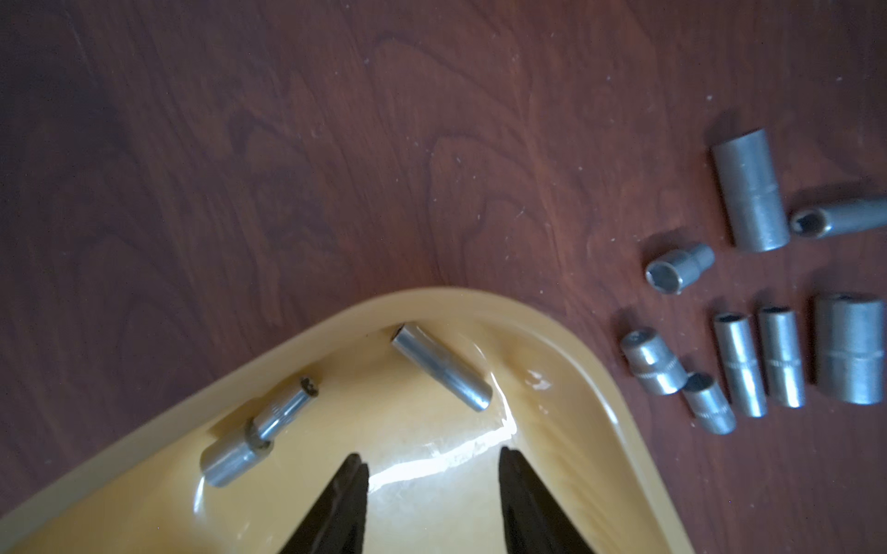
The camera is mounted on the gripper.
Operator: How far does the slim socket at 731,324 sit from the gripper fingertips?
Robot: Approx. 150 millimeters
